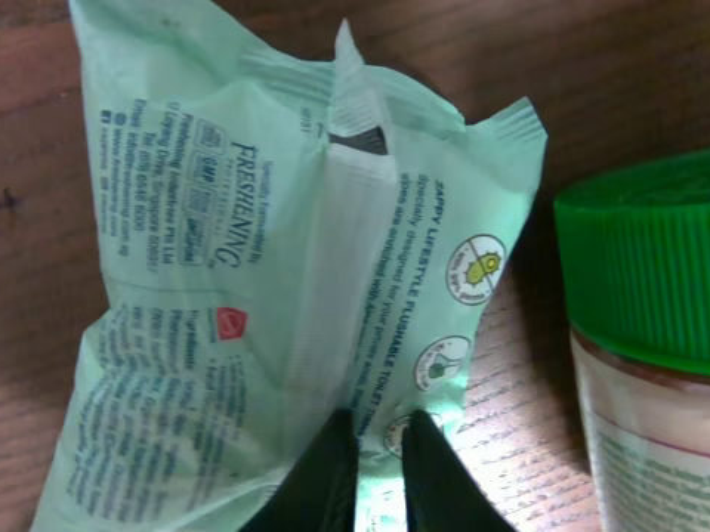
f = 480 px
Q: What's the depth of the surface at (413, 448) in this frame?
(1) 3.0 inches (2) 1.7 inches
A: (1)
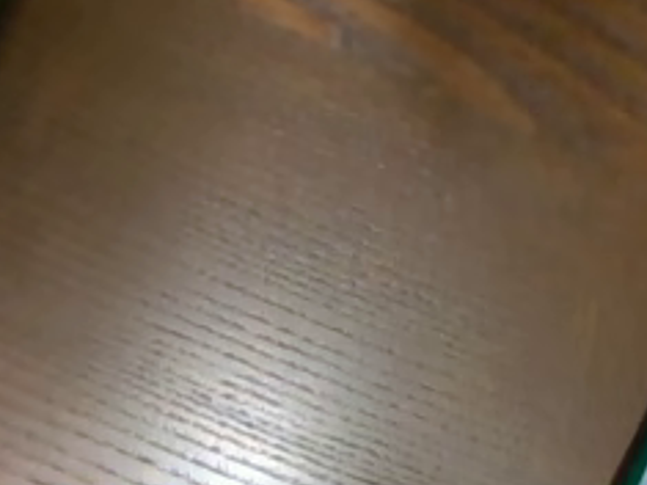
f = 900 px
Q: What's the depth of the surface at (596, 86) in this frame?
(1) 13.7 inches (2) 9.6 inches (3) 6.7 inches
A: (2)
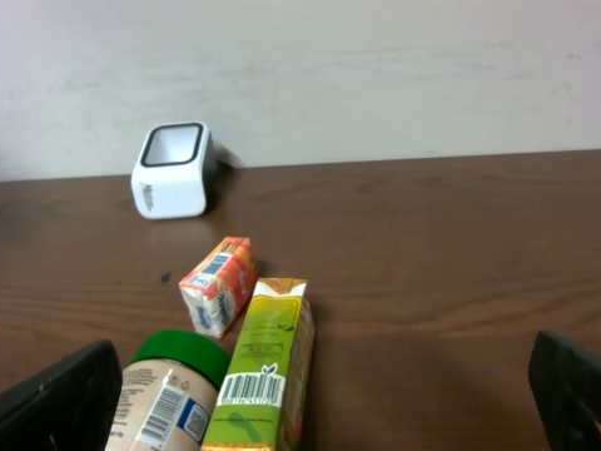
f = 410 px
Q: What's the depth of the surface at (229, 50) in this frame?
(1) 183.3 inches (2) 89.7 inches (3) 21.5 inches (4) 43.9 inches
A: (3)
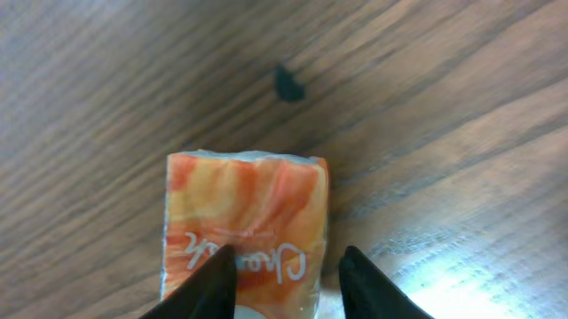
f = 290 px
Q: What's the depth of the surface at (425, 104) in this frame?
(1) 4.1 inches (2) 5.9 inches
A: (1)
